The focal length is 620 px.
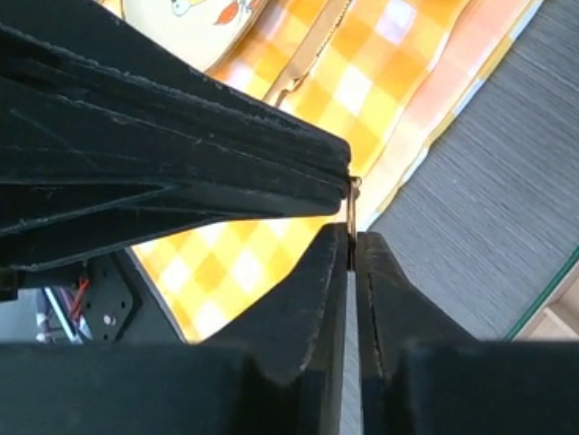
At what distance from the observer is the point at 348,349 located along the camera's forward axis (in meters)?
0.096

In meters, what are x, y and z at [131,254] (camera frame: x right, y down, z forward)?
(-0.138, 0.031, 0.568)

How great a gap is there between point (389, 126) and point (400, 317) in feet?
0.972

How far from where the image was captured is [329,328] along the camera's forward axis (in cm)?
9.0

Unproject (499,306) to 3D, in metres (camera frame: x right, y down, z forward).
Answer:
(0.115, 0.049, 0.331)

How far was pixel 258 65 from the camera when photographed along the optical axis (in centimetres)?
45.6

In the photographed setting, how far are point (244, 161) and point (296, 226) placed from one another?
11.94 inches

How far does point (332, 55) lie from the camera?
40.7 centimetres

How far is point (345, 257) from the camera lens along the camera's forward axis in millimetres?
123

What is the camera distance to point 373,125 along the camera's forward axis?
1.255 feet

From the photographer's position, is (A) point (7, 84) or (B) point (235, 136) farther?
(B) point (235, 136)

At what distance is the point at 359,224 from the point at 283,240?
6.5 cm

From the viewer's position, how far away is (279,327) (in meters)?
0.087

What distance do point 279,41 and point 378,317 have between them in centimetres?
37.9

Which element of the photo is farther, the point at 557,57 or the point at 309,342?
the point at 557,57

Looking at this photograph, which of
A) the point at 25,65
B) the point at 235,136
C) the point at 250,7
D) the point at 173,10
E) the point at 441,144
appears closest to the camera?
the point at 25,65

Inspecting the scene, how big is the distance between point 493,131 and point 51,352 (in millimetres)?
326

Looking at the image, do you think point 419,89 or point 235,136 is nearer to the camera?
point 235,136

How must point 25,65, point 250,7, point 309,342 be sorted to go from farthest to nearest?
point 250,7 > point 25,65 > point 309,342

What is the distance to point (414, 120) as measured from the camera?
36.2 centimetres

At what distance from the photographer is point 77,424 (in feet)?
0.112

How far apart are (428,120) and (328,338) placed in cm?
29.1

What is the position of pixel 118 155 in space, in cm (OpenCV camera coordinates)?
(-2.9, -1.1, 10.8)
